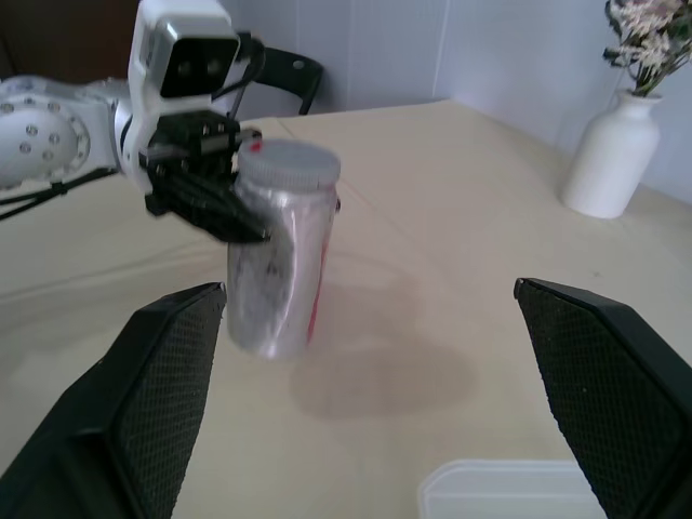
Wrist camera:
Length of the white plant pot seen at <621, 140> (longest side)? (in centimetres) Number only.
13.6
